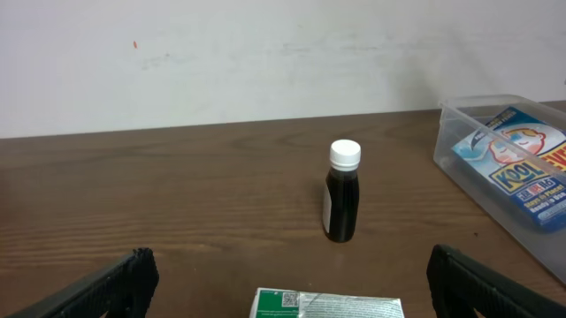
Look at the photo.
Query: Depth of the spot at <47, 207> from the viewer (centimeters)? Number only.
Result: 39
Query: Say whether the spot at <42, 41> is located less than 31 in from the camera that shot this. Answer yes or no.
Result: Yes
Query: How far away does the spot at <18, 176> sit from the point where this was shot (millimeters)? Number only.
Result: 456
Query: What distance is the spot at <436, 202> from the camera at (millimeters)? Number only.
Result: 373
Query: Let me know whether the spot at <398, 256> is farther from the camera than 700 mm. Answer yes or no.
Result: No
